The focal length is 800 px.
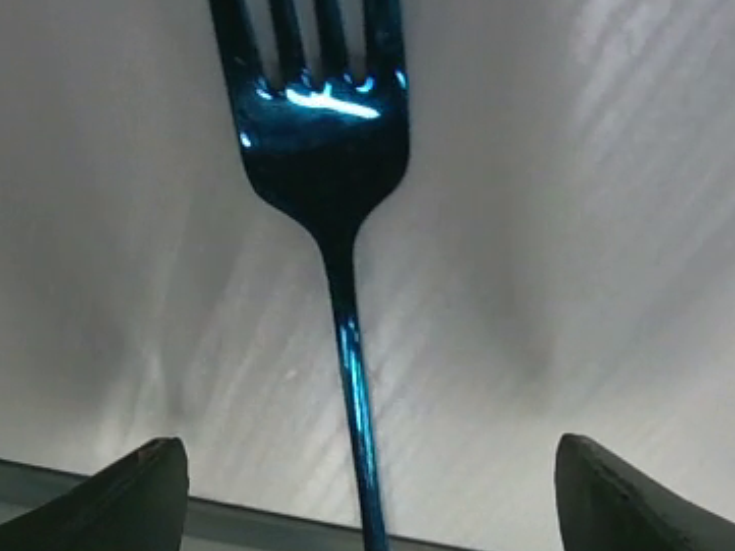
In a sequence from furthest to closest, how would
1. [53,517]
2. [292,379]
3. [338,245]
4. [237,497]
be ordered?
[237,497]
[292,379]
[338,245]
[53,517]

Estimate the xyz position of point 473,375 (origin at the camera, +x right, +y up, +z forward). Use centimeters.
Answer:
(1.9, -1.8, 14.6)

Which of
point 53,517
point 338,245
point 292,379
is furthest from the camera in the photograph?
point 292,379

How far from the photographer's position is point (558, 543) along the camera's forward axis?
0.185 metres

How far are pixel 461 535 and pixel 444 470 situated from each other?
1.04 inches

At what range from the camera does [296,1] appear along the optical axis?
0.328ft

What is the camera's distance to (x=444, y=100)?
110 millimetres

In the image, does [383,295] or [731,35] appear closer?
[731,35]

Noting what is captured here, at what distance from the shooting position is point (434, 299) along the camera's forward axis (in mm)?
133

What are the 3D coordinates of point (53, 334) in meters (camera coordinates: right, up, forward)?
(-0.053, -0.010, 0.133)

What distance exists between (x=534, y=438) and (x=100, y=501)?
88mm

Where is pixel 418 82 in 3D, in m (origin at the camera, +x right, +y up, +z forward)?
(0.007, 0.025, 0.108)

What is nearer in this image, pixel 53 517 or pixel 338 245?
pixel 53 517

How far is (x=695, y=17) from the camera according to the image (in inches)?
4.09

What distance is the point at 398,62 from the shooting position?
105 millimetres

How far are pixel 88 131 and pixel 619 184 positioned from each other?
0.250 feet

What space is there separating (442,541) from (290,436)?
53mm

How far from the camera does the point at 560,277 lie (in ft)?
0.430

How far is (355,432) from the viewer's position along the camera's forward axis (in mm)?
150

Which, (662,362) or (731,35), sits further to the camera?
(662,362)

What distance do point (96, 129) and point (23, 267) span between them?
0.029 metres

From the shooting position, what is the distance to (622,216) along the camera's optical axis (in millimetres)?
124

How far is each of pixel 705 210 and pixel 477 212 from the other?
35mm
